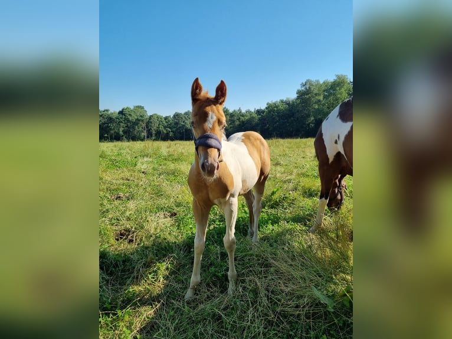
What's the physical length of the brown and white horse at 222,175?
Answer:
4.0 ft.
